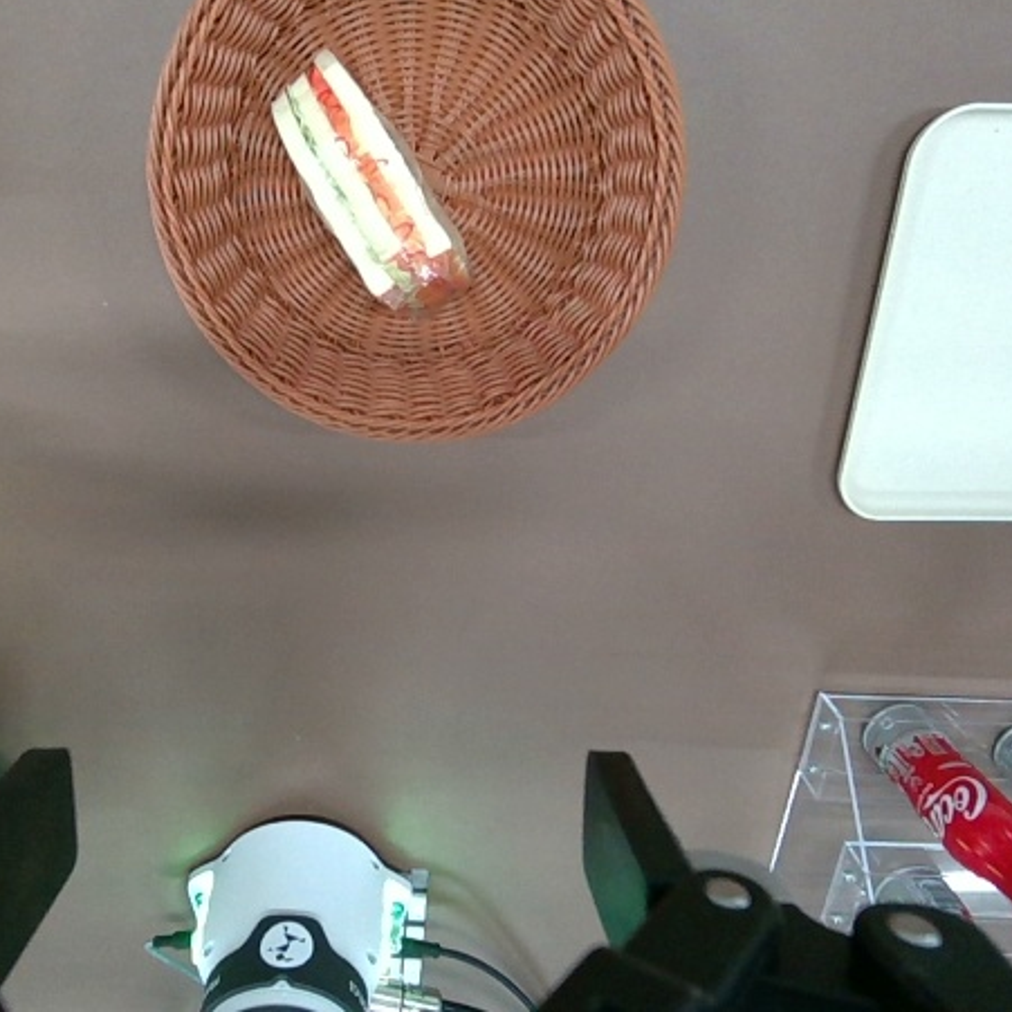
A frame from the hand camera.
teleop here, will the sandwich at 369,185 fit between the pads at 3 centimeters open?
No.
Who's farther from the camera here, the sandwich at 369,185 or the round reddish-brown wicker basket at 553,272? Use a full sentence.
Of the sandwich at 369,185 and the round reddish-brown wicker basket at 553,272, the one with the larger depth is the round reddish-brown wicker basket.
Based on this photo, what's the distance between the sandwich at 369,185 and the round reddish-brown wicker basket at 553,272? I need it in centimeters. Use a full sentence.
The real-world distance between the sandwich at 369,185 and the round reddish-brown wicker basket at 553,272 is approximately 15.1 centimeters.
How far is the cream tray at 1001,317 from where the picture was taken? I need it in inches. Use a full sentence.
Looking through the camera, the cream tray at 1001,317 is about 21.9 inches away.
